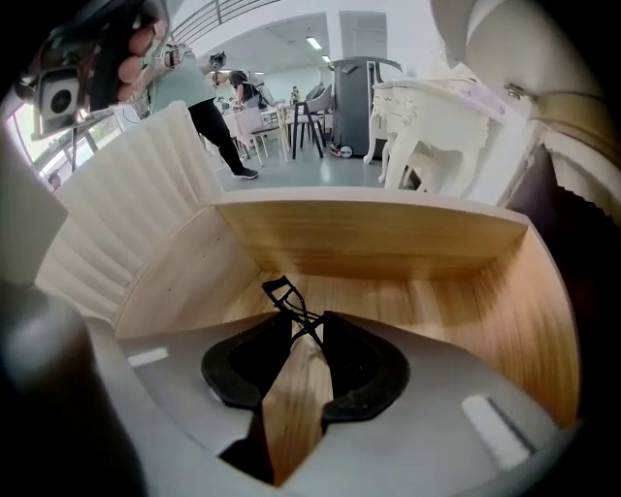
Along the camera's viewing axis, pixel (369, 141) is 1.27 m out.
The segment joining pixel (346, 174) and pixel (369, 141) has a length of 0.49 m.
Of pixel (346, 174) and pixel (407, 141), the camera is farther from pixel (346, 174).
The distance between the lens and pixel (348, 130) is 1.27 m.
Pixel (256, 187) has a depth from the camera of 1.31 m.
